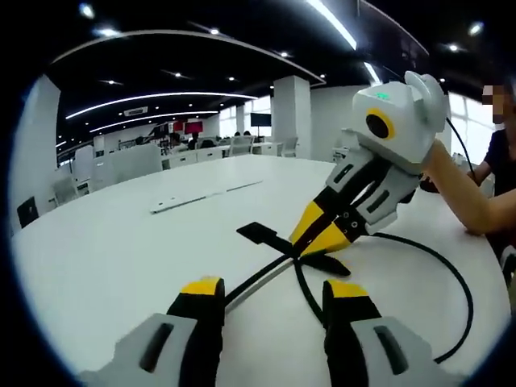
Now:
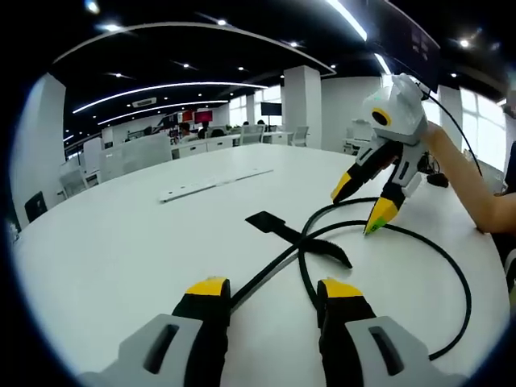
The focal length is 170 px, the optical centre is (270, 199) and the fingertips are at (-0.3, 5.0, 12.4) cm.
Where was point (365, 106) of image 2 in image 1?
[356, 111]
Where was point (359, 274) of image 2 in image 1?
[358, 279]
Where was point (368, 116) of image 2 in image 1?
[357, 124]
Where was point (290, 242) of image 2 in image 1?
[282, 252]
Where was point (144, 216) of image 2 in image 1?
[135, 227]
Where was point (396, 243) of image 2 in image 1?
[391, 250]
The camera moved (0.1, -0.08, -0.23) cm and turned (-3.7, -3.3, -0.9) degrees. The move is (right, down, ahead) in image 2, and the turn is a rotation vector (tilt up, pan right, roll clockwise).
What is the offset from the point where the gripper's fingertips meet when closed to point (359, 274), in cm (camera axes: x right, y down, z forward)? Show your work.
Same point in image 1: (358, 279)
Lens distortion: too large to triangulate
Depth by eye ≈ 13.0 cm
Right of the camera ≈ 8.2 cm
Down from the camera ≈ 6.9 cm
From the fingertips = (right, down, depth) - fingertips = (8.2, 6.9, 13.0) - (-0.3, 5.0, 12.4) = (8.5, 1.9, 0.6) cm
Between the fingers? no
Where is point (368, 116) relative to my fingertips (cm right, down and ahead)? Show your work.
Same point in image 1: (357, 124)
Lens distortion: too large to triangulate
Depth by eye ≈ 18.0 cm
Right of the camera ≈ 13.0 cm
Down from the camera ≈ -11.0 cm
From the fingertips = (right, down, depth) - fingertips = (13.0, -11.0, 18.0) - (-0.3, 5.0, 12.4) = (13.3, -16.0, 5.6) cm
Between the fingers? no
